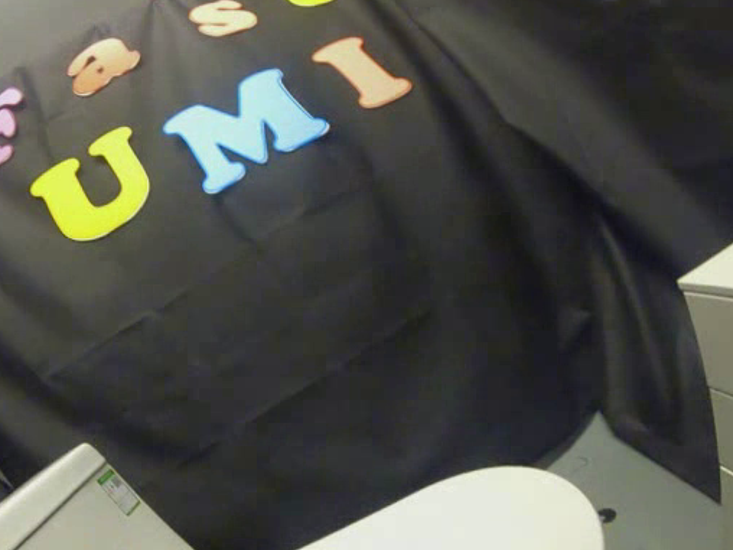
What's the distance from my viewpoint to the spot at pixel column 683, row 227? Report lengths in mm. Roughly is fine. Number only. -> 843
What's the distance from my viewpoint to the spot at pixel column 133, row 149? Report lengths in mm. Roughly is fine. Number only. -> 1204
What's the distance from my viewpoint to the spot at pixel column 463, row 377? Report lengths in mm. Roughly is fine. Number only. -> 1167
What's the distance from my viewpoint to the spot at pixel column 194, row 303? Report lengths in mm. Roughly is fine. Number only. -> 1108
What's the distance from my viewpoint to the spot at pixel column 450, row 119? Report lengths in mm. Roughly is fine. Number only. -> 1301
What's the distance from my viewpoint to the spot at pixel column 201, row 439? Report lengths in mm. Roughly is fine. Number only. -> 1039
